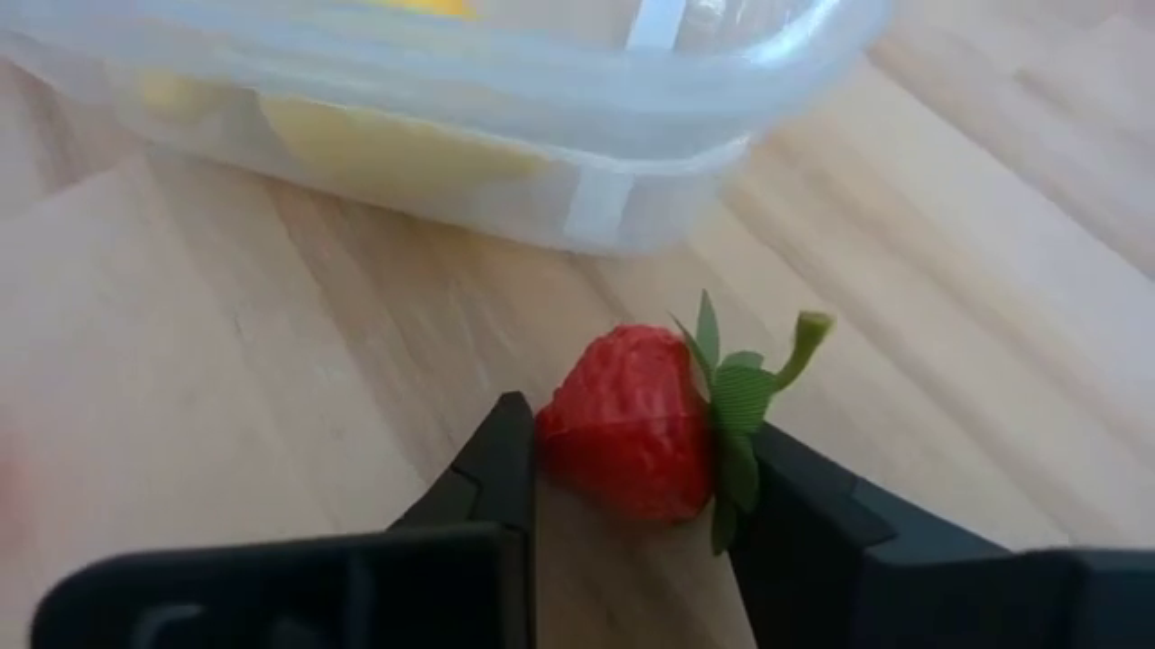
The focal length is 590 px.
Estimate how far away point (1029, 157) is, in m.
0.133
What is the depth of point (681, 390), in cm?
9.2
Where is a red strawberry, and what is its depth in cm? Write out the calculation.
Pixel: (623, 431)
Edge pixels: (624, 327), (624, 514)
Span in pixels = 514 - 327 = 187 px
Real span ≈ 3.1 cm
Depth = focal length × real span / span in pixels = 590 × 3.1 / 187 = 9.8 cm
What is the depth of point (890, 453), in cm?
10.9
